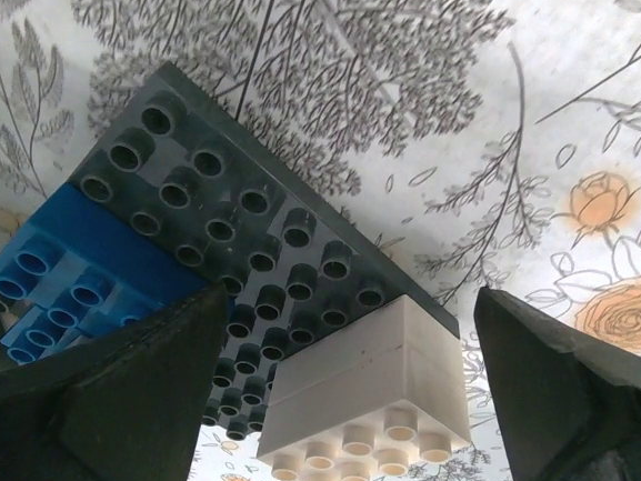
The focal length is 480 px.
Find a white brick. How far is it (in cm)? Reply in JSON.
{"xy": [373, 376], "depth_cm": 13.8}
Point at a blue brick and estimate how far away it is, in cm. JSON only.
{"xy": [73, 264], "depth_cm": 13.0}
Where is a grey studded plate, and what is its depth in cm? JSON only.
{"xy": [218, 203], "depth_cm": 13.7}
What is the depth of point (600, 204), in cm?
14.0
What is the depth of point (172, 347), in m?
0.107
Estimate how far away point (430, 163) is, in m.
0.136
